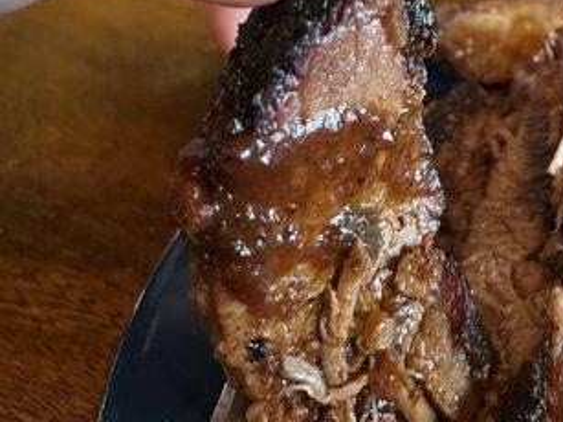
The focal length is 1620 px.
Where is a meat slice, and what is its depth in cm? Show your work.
Pixel: (521, 217)
Opposite edges: (492, 408), (554, 37)
Size in the image = √((554 - 492)² + (408 - 37)²) = 376 px
True size ≈ 6.8 cm
Distance = focal length × true size / size in the image = 1620 × 6.8 / 376 = 29.3 cm
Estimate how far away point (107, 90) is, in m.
0.377
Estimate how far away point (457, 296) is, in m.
0.263
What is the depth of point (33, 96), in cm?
37.5
